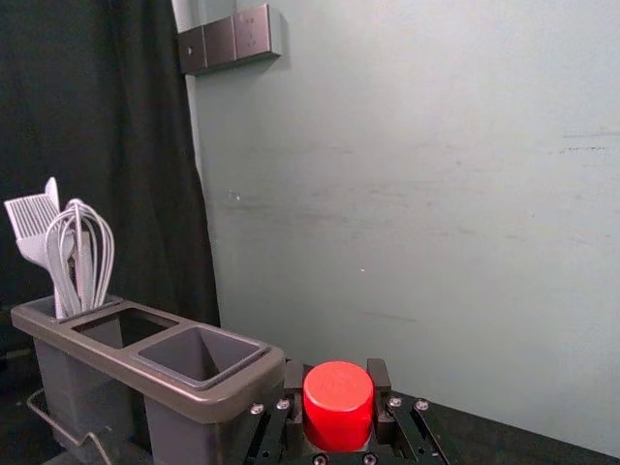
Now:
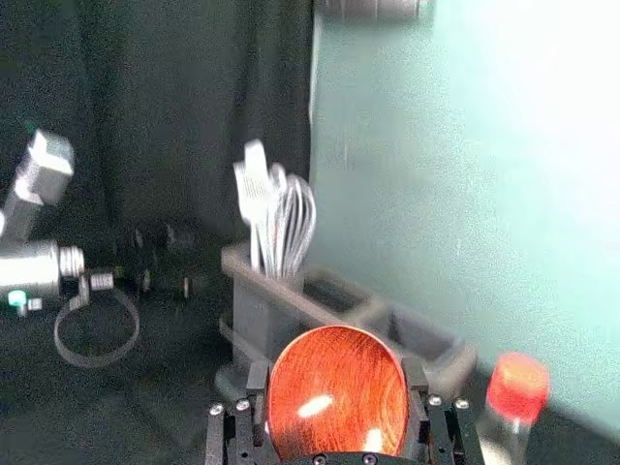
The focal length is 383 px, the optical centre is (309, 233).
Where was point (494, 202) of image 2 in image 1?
[382, 219]
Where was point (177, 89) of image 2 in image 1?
[39, 158]
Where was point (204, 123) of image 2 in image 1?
[78, 190]
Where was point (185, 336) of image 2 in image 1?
[16, 429]
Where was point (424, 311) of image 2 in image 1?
[346, 347]
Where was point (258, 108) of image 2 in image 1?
[139, 169]
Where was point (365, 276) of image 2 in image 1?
[283, 323]
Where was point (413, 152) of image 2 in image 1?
[299, 186]
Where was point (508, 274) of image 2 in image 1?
[412, 289]
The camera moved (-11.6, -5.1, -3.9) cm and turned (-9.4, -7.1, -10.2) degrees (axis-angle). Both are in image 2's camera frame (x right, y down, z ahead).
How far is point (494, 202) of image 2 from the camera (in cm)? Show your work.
Same point in image 1: (382, 219)
Lens distortion: small
Without the rotation = (382, 219) rotated by (9.4, 7.1, 10.2) degrees = (441, 172)
Parallax in x = 441 - 494 = -53 px
Pixels from centre = 441 - 309 = 132 px
Depth = (focal length * move right - pixels from centre * move ahead) / parallax = (383 * (-11.6) - 132 * (-3.9)) / (-53) = (-4442.8 - (-514.8)) / (-53) = -3928 / (-53) = 74.1 cm
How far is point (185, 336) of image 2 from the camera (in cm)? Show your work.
Same point in image 1: (16, 429)
Lens distortion: small
Without the rotation = (16, 429) rotated by (9.4, 7.1, 10.2) degrees = (78, 301)
Parallax in x = 78 - 185 = -107 px
Pixels from centre = 78 - 309 = -231 px
Depth = (focal length * move right - pixels from centre * move ahead) / parallax = (383 * (-11.6) - (-231) * (-3.9)) / (-107) = (-4442.8 - 900.9) / (-107) = -5343.7 / (-107) = 49.9 cm
